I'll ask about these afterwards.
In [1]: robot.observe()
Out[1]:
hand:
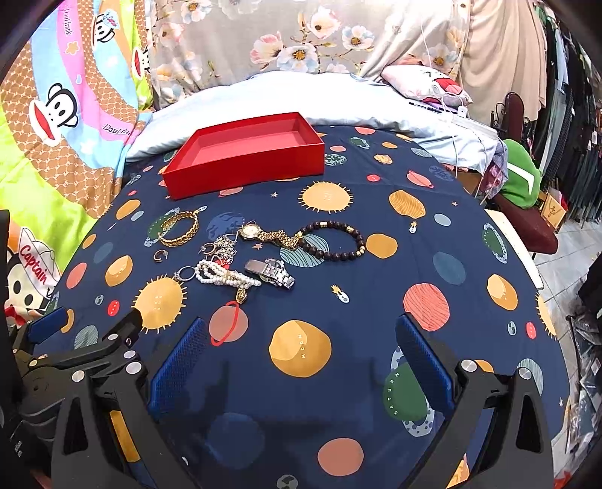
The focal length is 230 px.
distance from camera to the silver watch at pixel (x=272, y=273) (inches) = 7.9
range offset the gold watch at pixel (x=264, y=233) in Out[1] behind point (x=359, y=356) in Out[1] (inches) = 3.7
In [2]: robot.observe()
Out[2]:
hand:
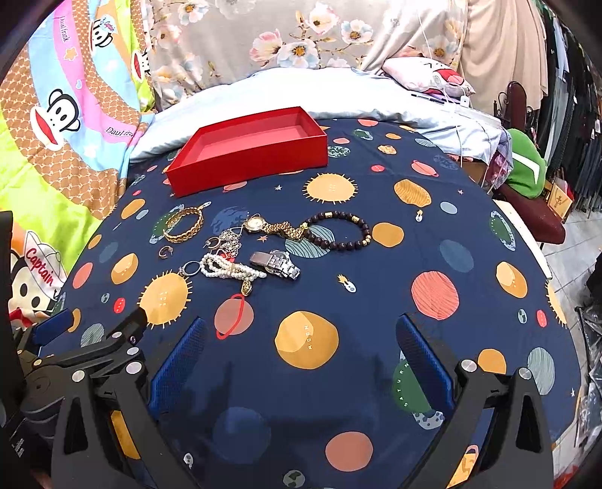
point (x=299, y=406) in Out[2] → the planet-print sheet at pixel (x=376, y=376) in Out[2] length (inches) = 2.2
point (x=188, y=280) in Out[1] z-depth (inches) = 8.5
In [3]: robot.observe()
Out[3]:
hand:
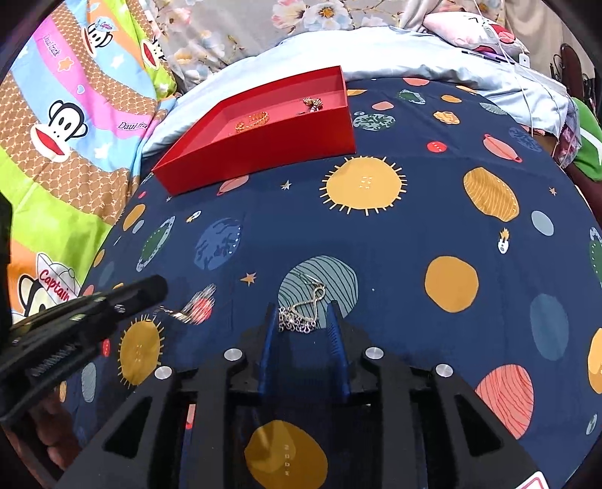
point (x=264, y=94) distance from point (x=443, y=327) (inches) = 17.5
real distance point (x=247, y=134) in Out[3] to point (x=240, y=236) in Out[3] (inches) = 3.9
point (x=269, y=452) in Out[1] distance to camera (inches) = 4.4
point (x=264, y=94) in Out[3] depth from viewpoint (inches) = 14.0
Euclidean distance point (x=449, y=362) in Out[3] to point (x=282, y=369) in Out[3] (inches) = 3.5
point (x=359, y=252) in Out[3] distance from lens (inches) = 5.7
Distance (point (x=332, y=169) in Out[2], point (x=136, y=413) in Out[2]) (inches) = 13.5
